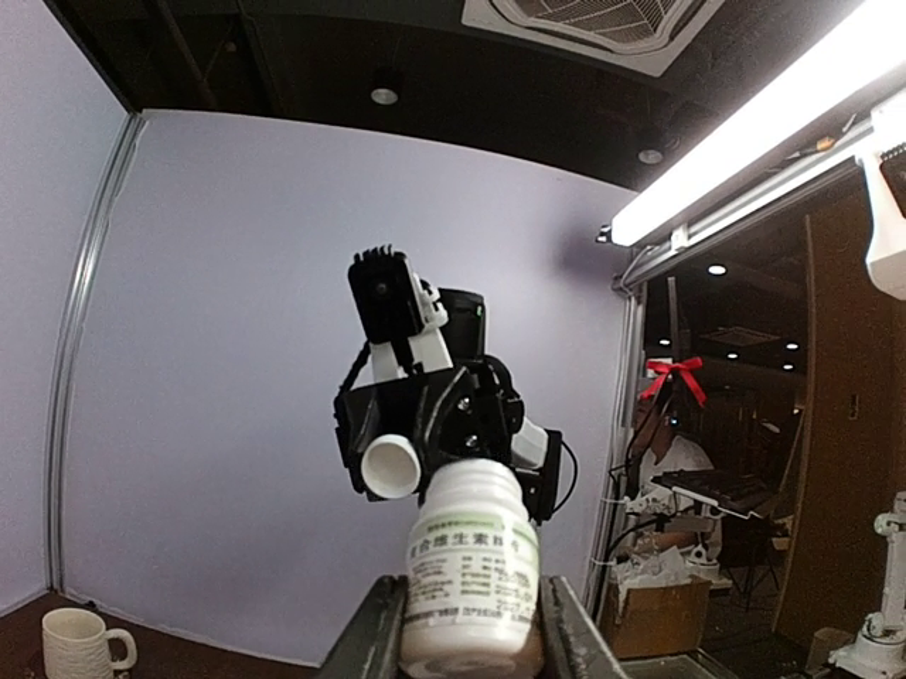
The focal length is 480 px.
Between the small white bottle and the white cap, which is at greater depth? The white cap
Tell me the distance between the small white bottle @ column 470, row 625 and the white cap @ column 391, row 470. 12.6 centimetres
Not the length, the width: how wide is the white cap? 2.5 centimetres
